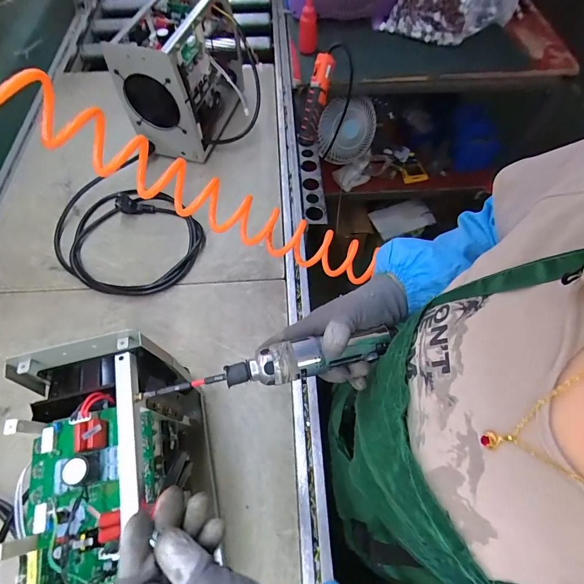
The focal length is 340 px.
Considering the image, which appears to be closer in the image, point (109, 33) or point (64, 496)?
point (64, 496)

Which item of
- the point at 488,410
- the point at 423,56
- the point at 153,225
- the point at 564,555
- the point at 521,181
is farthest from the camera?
the point at 423,56

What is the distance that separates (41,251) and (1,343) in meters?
0.192

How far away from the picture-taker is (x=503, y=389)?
0.699ft

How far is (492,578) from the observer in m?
0.195

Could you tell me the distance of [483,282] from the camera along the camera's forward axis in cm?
25.4

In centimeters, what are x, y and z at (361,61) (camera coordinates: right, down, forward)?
(17.3, -57.6, 86.3)

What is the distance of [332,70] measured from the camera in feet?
2.646

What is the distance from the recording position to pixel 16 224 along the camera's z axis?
720 millimetres

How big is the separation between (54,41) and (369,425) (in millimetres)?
1516

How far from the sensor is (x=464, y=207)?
53.01 inches

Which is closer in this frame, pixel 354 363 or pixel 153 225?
pixel 354 363

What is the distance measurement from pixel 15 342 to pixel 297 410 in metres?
0.512

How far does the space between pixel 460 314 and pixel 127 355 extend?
309mm

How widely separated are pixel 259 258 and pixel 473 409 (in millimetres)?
507

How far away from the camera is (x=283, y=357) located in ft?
1.134

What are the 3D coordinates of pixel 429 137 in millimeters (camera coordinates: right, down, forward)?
(531, -597, 1329)

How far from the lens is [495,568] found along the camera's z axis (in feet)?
0.638

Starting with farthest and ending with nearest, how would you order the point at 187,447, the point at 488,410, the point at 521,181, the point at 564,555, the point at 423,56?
the point at 423,56 > the point at 187,447 > the point at 521,181 > the point at 488,410 > the point at 564,555

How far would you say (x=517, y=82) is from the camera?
36.72 inches

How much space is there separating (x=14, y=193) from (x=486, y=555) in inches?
38.42

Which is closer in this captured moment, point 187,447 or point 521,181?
point 521,181

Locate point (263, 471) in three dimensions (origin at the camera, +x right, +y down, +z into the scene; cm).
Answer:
(-4.2, 26.3, 50.6)
